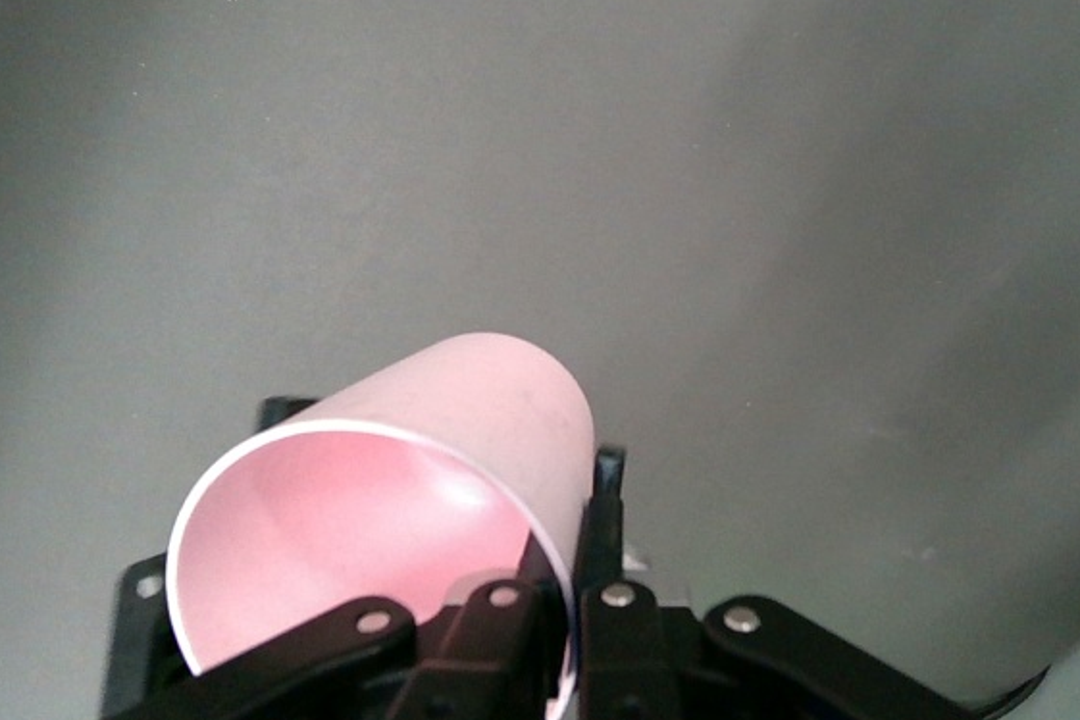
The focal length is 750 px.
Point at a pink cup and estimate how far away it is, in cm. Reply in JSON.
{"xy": [405, 489], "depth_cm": 19.9}
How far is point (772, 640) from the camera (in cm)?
10.5
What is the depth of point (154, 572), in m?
0.255
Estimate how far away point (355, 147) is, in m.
0.545
